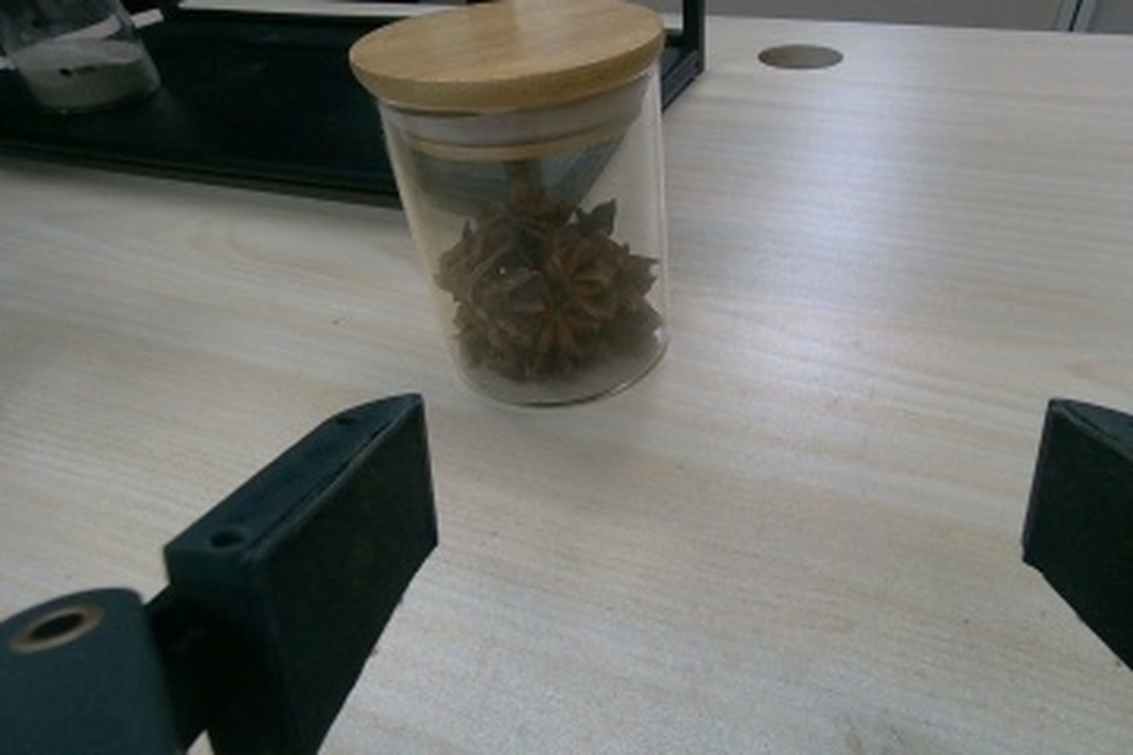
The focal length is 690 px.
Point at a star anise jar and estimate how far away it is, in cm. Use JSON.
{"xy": [514, 86], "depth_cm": 12.7}
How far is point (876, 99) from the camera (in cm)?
34.6
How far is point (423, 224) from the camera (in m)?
0.159
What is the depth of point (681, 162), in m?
0.297
